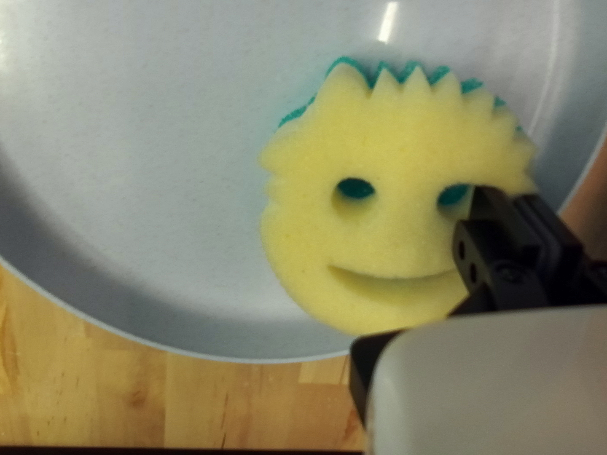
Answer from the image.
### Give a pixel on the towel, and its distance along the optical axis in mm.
towel not visible

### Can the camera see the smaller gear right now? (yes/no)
no

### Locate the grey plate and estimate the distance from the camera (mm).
(131, 168), 180 millimeters

